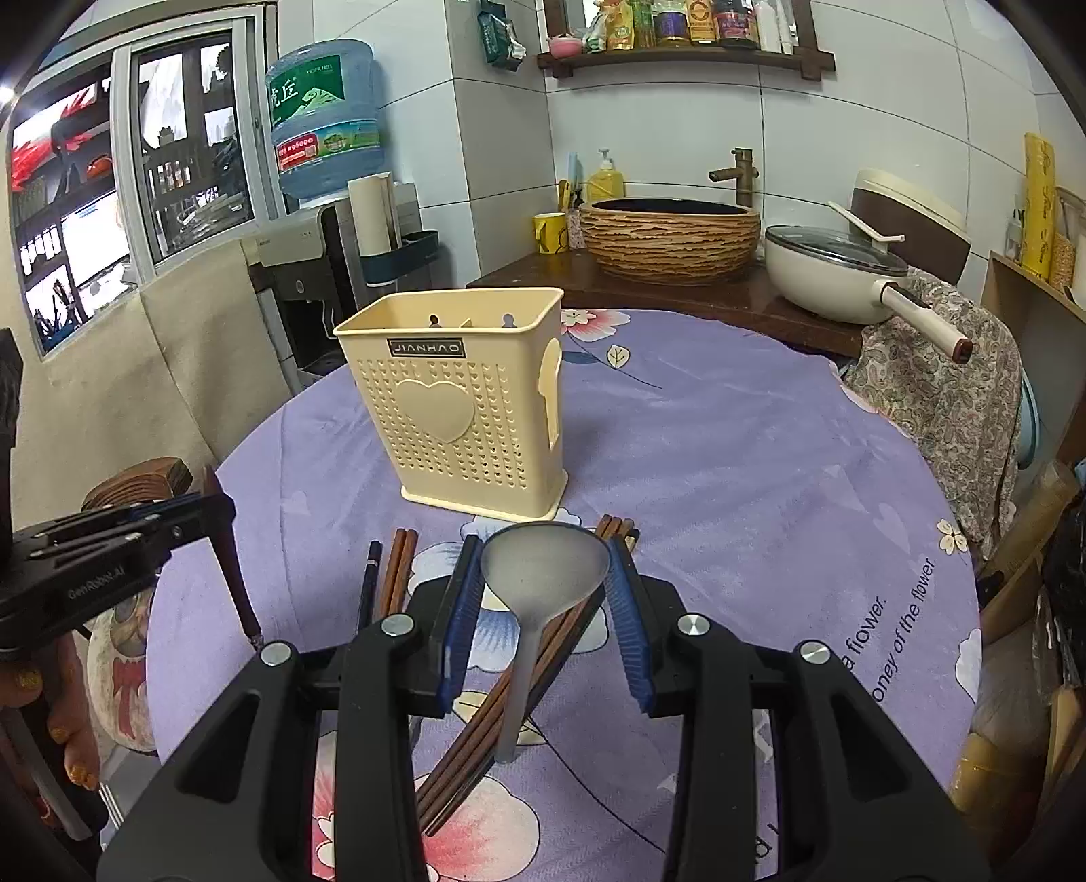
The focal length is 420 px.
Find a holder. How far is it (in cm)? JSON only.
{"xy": [462, 414], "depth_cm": 25.4}
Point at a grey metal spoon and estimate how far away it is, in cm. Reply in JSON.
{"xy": [544, 564], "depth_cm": 11.0}
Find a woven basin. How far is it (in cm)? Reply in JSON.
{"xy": [669, 234], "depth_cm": 63.1}
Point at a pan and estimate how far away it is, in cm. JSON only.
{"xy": [842, 278], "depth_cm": 48.0}
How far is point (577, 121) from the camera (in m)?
0.916
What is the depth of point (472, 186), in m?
0.794
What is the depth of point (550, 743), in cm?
17.4
